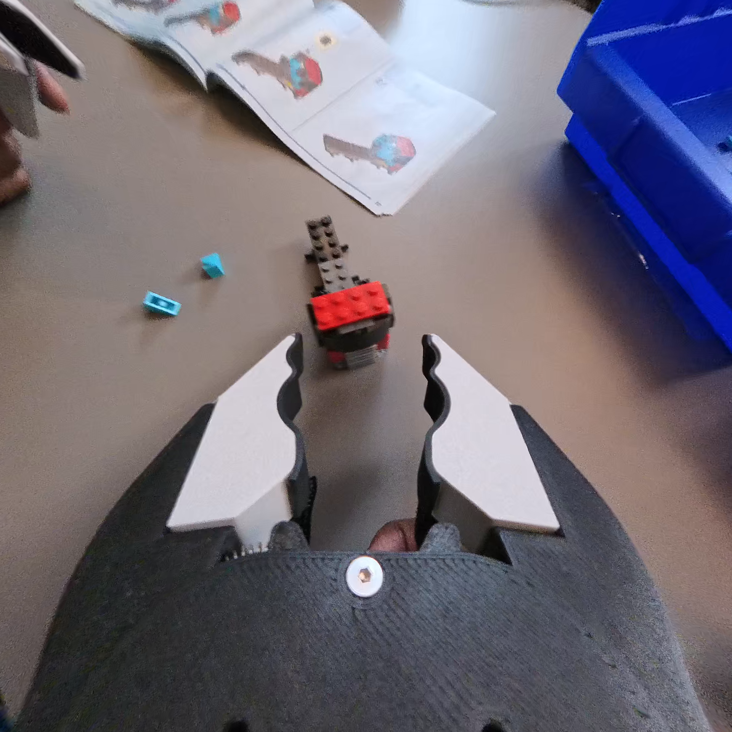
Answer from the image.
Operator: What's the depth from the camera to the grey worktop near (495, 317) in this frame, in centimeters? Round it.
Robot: 18 cm
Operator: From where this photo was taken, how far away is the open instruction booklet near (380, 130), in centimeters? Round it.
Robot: 23 cm
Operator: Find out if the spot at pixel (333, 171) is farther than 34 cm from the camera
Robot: nope
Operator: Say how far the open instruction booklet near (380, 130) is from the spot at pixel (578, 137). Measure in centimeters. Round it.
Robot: 14 cm
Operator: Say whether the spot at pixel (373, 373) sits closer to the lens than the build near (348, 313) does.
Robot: nope
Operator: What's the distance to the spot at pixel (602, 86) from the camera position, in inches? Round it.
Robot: 7 in
